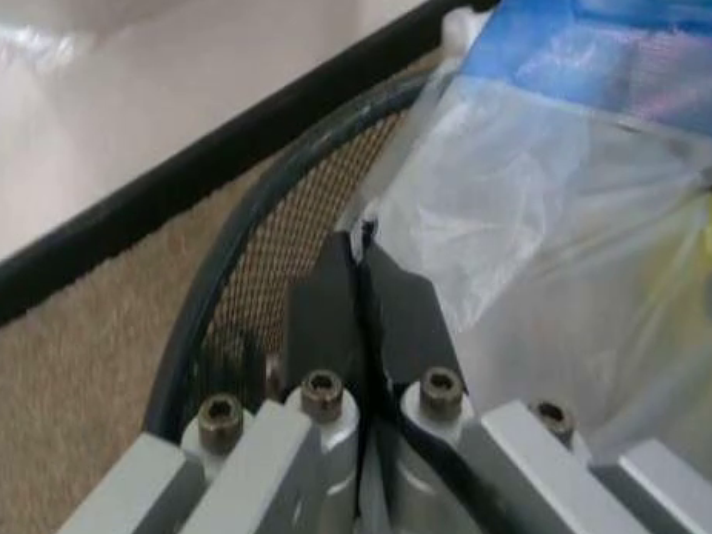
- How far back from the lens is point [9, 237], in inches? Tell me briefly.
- In this image, the depth of point [9, 237] is roughly 13.8 inches.
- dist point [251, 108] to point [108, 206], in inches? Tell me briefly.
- Measured point to point, point [251, 108] and point [108, 206] are 5.3 inches apart.
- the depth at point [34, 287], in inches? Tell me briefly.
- The distance between the lens and point [34, 287] is 15.2 inches.
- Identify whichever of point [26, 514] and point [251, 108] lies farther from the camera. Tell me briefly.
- From the camera's viewpoint, the farther of point [26, 514] and point [251, 108] is point [251, 108].
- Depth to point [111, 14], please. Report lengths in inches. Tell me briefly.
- Point [111, 14] sits 9.4 inches from the camera.
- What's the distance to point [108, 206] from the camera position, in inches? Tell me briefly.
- Seen from the camera, point [108, 206] lies at a depth of 15.3 inches.
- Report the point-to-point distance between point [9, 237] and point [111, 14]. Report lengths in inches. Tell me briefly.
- The real-world distance between point [9, 237] and point [111, 14] is approximately 7.6 inches.
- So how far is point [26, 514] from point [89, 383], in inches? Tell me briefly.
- Point [26, 514] and point [89, 383] sit about 3.2 inches from each other.
